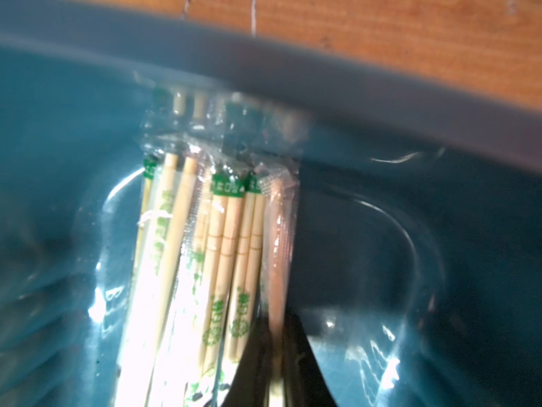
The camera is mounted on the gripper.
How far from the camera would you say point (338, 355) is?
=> Around 10.1 cm
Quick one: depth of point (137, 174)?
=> Around 8.8 cm
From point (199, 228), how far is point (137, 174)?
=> Around 3.1 cm
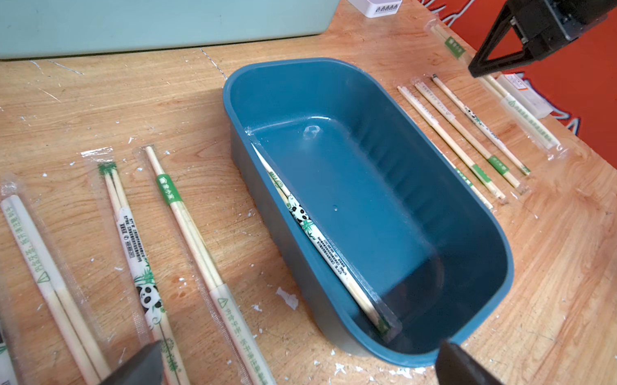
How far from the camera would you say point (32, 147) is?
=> Around 20.5 cm
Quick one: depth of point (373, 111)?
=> Around 28.9 cm
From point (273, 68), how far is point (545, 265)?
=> Around 35.4 cm
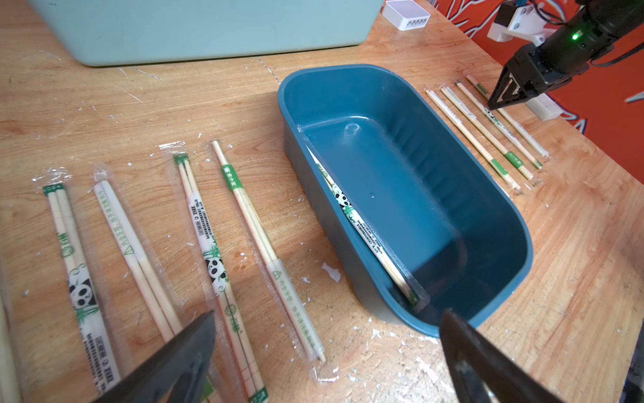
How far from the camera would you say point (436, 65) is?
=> Around 44.6 cm
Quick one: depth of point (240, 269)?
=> Around 18.3 cm
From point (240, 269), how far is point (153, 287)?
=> Around 6.0 cm
